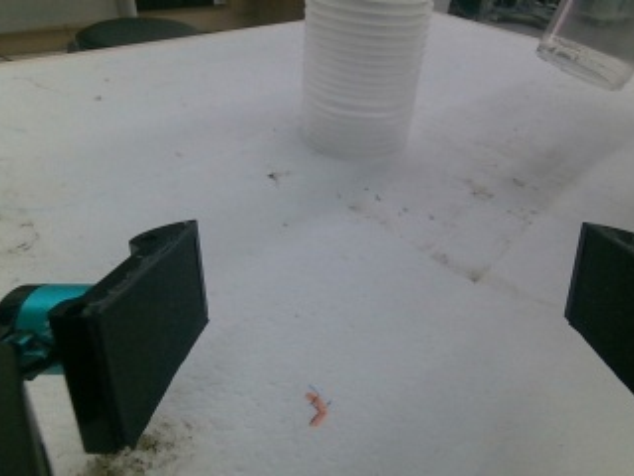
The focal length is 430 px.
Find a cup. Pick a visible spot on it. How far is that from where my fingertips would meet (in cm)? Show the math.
Where the fingertips would meet: pixel (383, 266), depth: about 11.4 cm
Cup: pixel (365, 34), depth: about 21.8 cm
Ahead = object depth - fingertip depth = 21.8 - 11.4 = 10.4 cm
Right of the fingertips: about 0.0 cm
Down from the fingertips: about -11.1 cm
Straight-line distance = sqrt(ahead^2 + right^2 + down^2) = sqrt(10.4^2 + 0.0^2 + (-11.1)^2) = 15.2 cm
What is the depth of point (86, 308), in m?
0.062
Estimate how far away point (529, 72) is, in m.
0.457
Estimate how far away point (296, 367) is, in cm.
14.5
